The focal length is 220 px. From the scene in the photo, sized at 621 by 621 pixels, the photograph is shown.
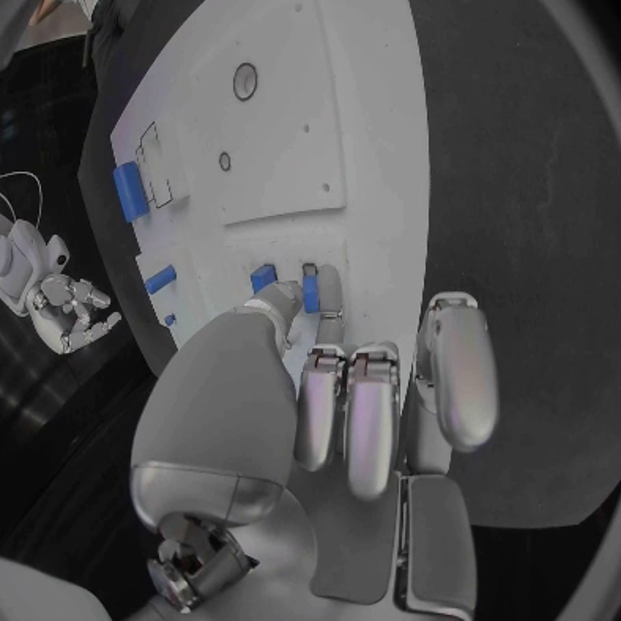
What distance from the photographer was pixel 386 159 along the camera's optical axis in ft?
0.36

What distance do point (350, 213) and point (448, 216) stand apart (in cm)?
6.1

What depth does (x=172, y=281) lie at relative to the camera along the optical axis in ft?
0.74

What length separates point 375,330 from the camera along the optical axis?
0.522ft

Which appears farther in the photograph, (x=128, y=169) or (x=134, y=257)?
(x=134, y=257)

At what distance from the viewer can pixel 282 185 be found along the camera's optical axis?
13.3cm

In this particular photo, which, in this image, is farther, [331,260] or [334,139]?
[331,260]

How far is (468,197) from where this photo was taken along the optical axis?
0.332ft

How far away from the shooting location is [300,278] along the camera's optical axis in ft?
0.52

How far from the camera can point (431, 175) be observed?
0.11m

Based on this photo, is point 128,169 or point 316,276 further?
point 128,169

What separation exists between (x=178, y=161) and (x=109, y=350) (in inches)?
48.80

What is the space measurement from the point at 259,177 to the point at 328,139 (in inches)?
2.12

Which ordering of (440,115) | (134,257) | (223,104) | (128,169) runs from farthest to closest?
(134,257) > (128,169) > (223,104) > (440,115)

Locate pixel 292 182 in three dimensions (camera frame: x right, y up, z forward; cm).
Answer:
(-1.1, 6.7, 13.0)

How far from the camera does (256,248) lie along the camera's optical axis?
165 mm

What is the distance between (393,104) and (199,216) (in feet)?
0.60

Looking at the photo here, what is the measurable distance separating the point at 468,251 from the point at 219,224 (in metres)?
0.20

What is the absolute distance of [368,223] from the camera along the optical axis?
129 mm

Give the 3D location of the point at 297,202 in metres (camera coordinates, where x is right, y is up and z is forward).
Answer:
(-0.008, 0.057, 0.135)

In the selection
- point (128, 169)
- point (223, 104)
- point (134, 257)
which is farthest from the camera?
point (134, 257)

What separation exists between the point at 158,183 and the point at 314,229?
173 millimetres

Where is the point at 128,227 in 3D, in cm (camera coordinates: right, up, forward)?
(-31.4, 12.2, 28.1)
